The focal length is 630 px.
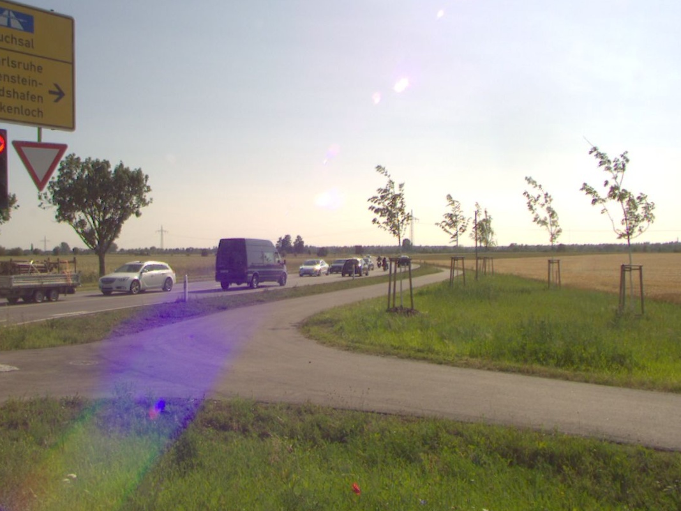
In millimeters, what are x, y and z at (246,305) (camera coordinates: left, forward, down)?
(3586, 23513, 1818)

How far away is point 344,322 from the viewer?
57.7 ft

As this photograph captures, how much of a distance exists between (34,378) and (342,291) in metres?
25.1

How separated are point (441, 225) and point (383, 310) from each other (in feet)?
46.1

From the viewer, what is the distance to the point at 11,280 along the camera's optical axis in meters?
21.4

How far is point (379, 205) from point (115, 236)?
33847mm

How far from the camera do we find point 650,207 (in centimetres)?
2341

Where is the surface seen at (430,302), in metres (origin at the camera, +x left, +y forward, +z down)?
(-3.57, 26.70, 1.85)

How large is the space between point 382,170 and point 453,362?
11448mm

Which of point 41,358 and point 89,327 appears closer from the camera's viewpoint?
point 41,358

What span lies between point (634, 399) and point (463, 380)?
221 cm

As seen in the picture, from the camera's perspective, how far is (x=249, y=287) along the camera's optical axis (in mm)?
31966

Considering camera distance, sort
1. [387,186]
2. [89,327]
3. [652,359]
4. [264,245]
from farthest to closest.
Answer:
1. [264,245]
2. [387,186]
3. [89,327]
4. [652,359]

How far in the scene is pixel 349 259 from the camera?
52.5 m

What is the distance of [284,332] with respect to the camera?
624 inches

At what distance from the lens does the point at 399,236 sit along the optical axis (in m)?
22.0

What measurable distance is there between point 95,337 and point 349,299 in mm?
16517

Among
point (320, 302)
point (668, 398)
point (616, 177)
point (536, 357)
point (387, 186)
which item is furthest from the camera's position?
point (320, 302)

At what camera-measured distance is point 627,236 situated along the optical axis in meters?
23.7

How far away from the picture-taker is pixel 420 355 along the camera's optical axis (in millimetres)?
12255

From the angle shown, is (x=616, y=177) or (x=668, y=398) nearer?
(x=668, y=398)

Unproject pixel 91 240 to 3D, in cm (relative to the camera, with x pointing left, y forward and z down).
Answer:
(2024, 4856, -118)

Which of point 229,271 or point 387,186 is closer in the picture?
point 387,186
